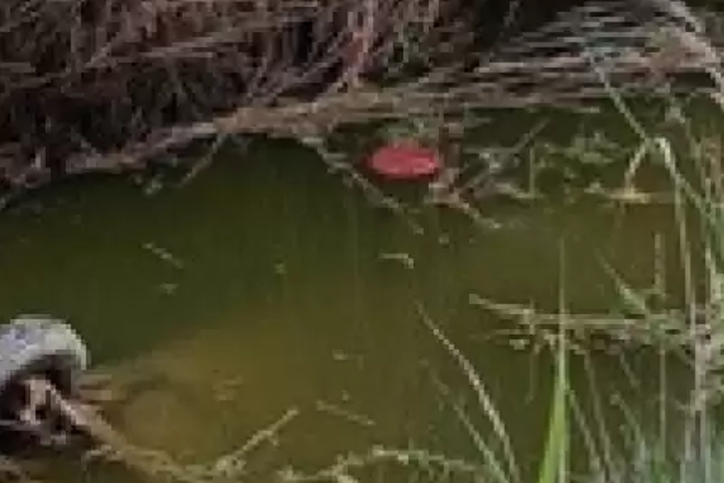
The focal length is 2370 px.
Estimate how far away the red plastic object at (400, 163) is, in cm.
381.2
